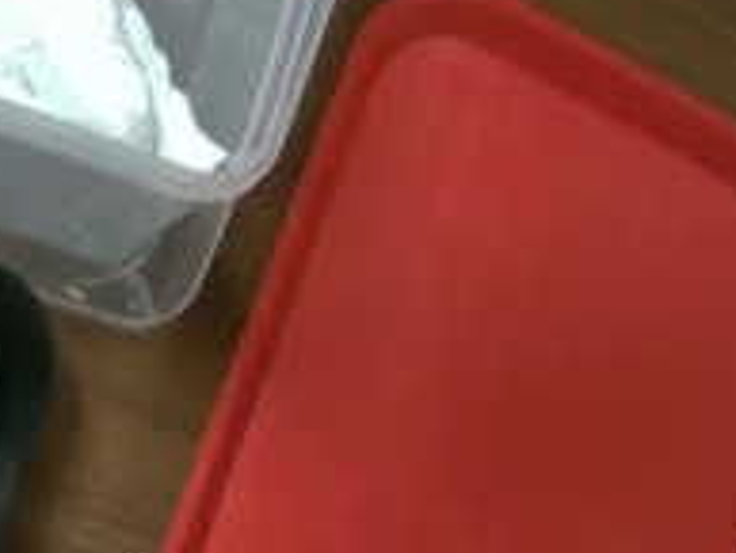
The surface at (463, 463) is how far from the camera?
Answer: 41.3 centimetres from the camera.
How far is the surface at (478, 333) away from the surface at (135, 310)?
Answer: The distance is about 11.9 centimetres.
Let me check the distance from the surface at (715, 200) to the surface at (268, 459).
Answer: I'd say 20.5 centimetres.
